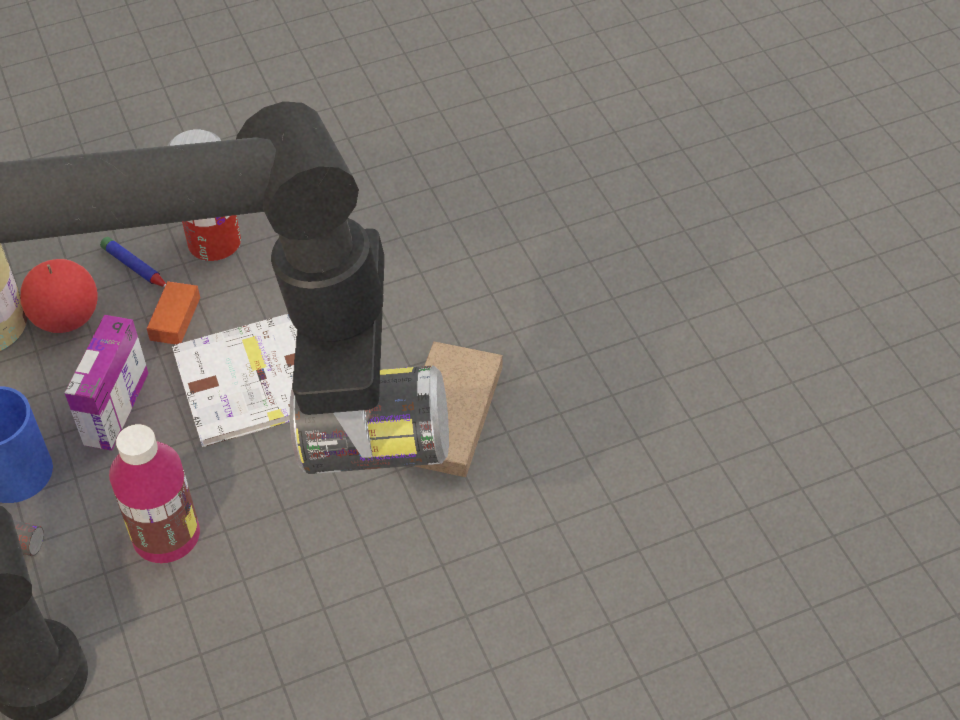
Not the length, the width: how wide is the bottle? Tell me briefly.
Width-wise, the bottle comes in at 0.2 feet.
How far should the jaws open to grab the block at pixel (173, 313)? Tell me briefly.
Measured across, the block at pixel (173, 313) comes to 0.1 feet.
Based on this photo, what's the distance between the bottle at pixel (153, 496) and the block at pixel (173, 313)? Answer in a sentence.
The bottle at pixel (153, 496) and the block at pixel (173, 313) sit about 0.9 feet from each other.
In this picture, how far from the camera is the bottle? Answer in a sentence.
The z-distance from the camera to the bottle is 3.9 feet.
Which of these is closer to the viewer: the can at pixel (391, 427) or the block at pixel (173, 313)? Answer in a sentence.
The nearer to the camera, of the can at pixel (391, 427) and the block at pixel (173, 313), is the can.
